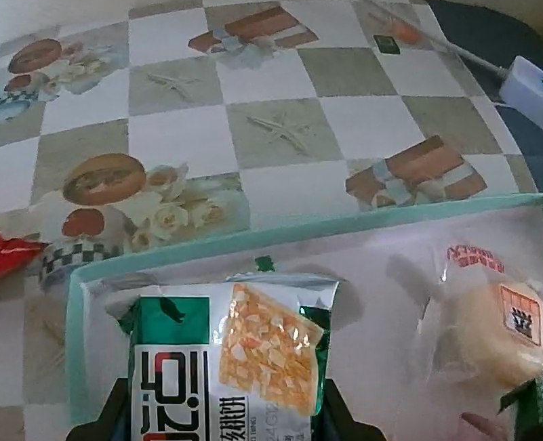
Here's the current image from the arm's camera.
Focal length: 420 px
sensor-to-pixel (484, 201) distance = 222 millimetres
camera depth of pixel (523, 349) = 160 millimetres
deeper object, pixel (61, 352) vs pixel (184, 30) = Pixel (184, 30)
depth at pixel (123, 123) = 271 millimetres
